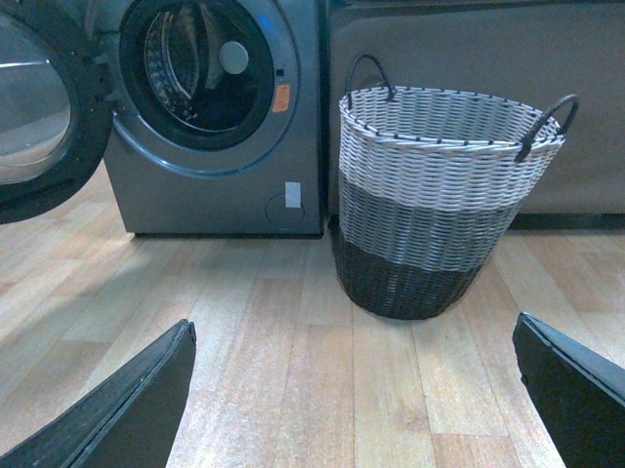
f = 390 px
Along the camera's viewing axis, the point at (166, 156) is 104.3 cm out.
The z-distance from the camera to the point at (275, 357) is 80.6 cm.
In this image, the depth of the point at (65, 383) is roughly 74.7 cm.
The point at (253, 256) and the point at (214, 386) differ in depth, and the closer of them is the point at (214, 386).
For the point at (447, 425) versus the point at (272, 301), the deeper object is the point at (272, 301).
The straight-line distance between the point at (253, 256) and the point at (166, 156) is 35.8 cm.
